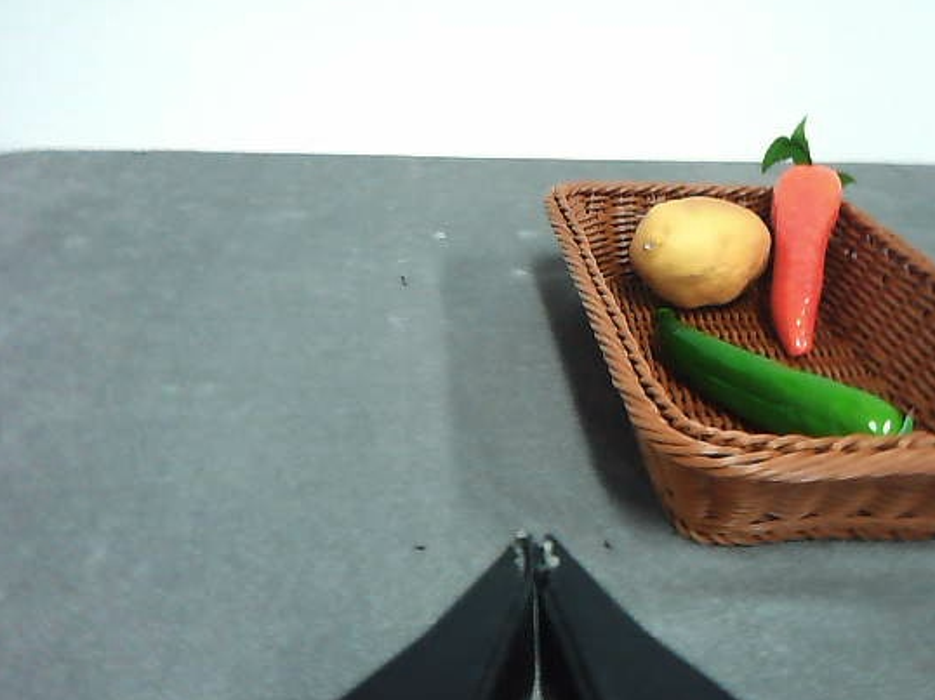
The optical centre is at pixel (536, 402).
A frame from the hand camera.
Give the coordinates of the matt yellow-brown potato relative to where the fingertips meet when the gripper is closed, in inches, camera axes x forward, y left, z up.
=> (12.0, -3.6, 4.4)
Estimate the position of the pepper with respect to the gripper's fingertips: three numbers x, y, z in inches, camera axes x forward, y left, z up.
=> (8.6, -4.1, 1.4)
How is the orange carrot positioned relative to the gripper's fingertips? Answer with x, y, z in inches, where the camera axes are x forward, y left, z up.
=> (12.6, -6.0, 4.4)
